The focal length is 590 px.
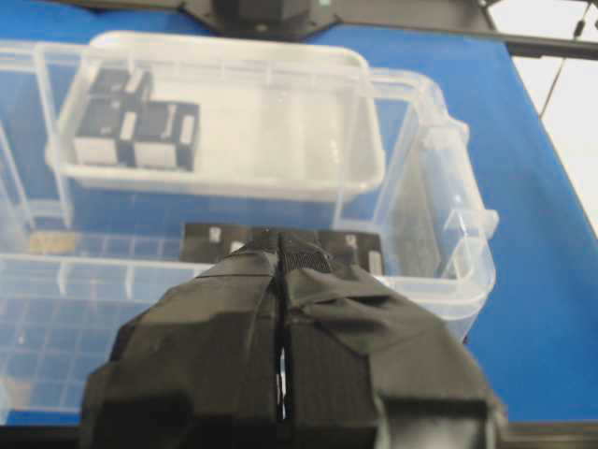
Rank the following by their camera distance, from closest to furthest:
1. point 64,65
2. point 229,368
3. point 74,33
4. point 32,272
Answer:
point 229,368
point 32,272
point 64,65
point 74,33

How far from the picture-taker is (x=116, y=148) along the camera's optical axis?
431mm

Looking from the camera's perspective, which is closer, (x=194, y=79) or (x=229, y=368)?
(x=229, y=368)

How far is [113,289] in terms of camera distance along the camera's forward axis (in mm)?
285

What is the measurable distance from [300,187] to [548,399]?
0.224 meters

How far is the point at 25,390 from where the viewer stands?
35.3cm

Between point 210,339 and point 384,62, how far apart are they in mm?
635

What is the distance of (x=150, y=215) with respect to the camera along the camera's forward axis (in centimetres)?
46.4

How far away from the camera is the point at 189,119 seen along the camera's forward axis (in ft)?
1.402

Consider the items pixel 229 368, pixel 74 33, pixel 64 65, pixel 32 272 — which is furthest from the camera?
pixel 74 33

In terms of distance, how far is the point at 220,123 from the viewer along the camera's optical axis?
429 millimetres

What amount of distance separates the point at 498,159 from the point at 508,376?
0.234m

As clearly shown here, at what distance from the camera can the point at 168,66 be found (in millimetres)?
398

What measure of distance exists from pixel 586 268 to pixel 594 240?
0.122ft

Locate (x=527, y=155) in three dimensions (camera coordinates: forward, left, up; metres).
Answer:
(0.571, -0.230, 0.062)

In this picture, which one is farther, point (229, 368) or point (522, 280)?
point (522, 280)

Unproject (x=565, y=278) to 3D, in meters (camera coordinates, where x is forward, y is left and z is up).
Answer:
(0.469, -0.220, -0.046)

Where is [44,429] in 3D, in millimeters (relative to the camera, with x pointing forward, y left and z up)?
(349, 144, -124)

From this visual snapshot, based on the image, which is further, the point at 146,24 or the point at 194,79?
the point at 146,24

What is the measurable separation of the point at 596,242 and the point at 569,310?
0.280 feet

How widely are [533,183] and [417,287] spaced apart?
1.020 feet

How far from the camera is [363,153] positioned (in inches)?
16.98

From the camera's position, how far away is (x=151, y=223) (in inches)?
18.25
